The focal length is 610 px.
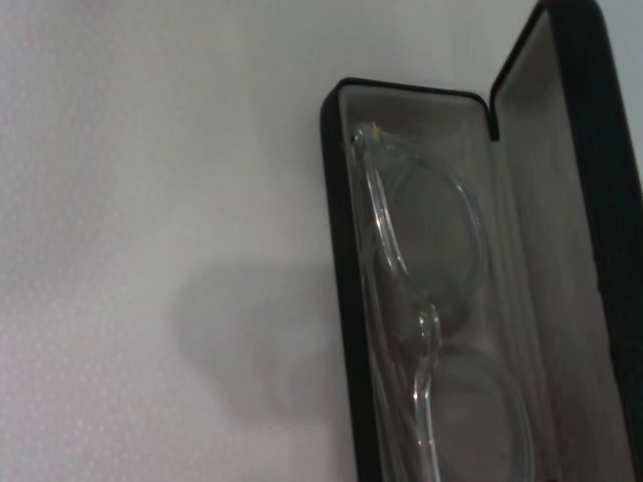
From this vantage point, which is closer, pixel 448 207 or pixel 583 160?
pixel 583 160

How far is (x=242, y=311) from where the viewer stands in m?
0.192

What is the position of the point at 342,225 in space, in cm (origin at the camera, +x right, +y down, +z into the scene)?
(0.5, -0.6, 20.5)

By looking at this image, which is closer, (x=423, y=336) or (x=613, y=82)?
(x=613, y=82)

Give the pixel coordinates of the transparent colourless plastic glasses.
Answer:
(422, 331)

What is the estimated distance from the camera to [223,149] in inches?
7.94

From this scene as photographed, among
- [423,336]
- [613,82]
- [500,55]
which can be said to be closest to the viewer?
[613,82]

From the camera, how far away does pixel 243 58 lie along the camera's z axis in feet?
0.697

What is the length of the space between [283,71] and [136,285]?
92 millimetres

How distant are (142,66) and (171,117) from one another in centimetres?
1.9

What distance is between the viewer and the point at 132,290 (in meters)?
0.180

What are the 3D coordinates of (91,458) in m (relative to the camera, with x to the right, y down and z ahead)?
(-0.064, 0.058, 0.165)

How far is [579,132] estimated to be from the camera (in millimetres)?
168

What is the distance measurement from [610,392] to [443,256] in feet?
0.225

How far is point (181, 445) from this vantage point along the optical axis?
0.176 meters

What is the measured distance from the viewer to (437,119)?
0.737ft

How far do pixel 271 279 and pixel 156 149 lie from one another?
0.055m

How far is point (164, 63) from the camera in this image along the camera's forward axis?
0.200 meters
